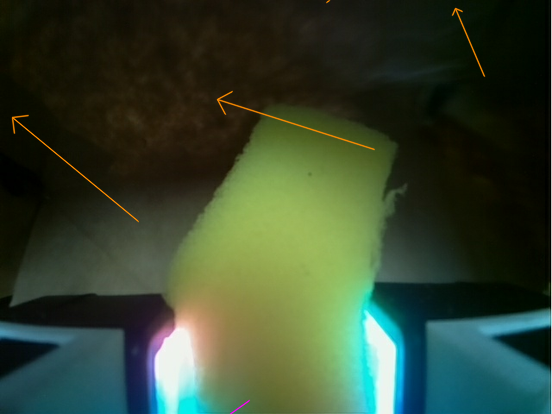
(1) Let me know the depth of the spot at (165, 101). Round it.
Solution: approximately 4 in
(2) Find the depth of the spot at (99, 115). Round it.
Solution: approximately 4 in
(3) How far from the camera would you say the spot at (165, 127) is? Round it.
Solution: approximately 4 in
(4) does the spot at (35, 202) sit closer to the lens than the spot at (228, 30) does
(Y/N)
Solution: N
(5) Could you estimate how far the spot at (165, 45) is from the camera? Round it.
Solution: approximately 3 in
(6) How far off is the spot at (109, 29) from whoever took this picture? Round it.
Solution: approximately 3 in
